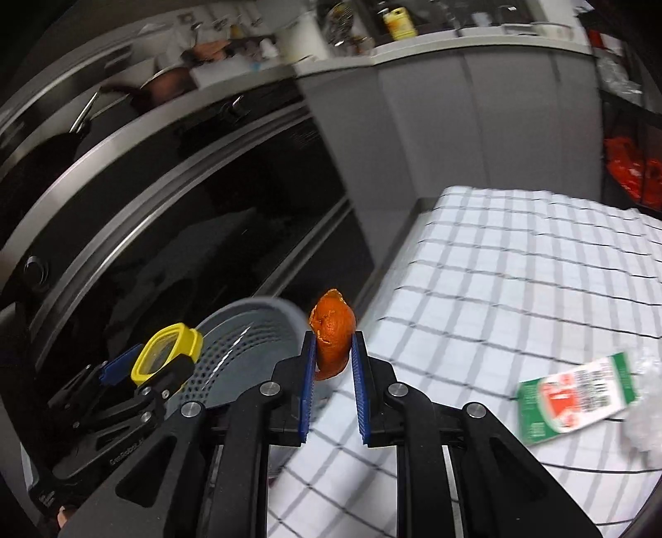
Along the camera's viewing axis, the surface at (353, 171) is 713 millimetres out.
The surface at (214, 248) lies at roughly 428 millimetres from the camera.
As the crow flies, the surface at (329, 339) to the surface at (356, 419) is 131 millimetres.
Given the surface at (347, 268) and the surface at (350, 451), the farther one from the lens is the surface at (347, 268).
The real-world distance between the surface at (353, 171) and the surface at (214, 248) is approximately 482 millimetres.
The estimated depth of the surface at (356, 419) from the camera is 205 millimetres.
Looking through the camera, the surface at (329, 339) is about 119 millimetres away.
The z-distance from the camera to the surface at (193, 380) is 351 millimetres.
